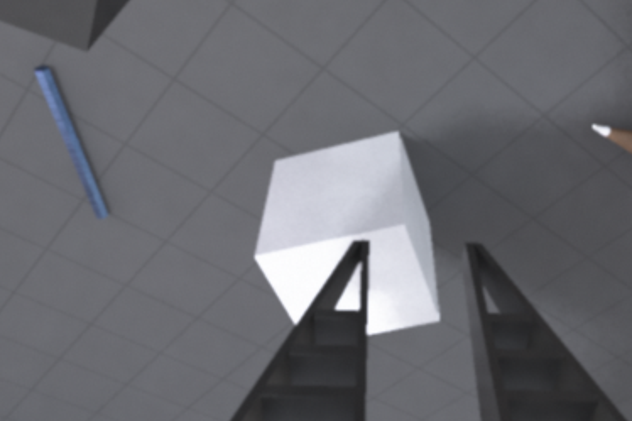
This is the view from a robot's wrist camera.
the driver bit side relative to gripper (left/right): left
the driver bit distance along gripper axis: 4.4 cm
the cube @ (342, 212) left/right of gripper: left
the cube @ (342, 212) forward distance from tips along the approach axis: 2.1 cm
lateral correction for the point at (218, 222): 5.5 cm left
tool tip to the point at (218, 222) along axis: 4.8 cm
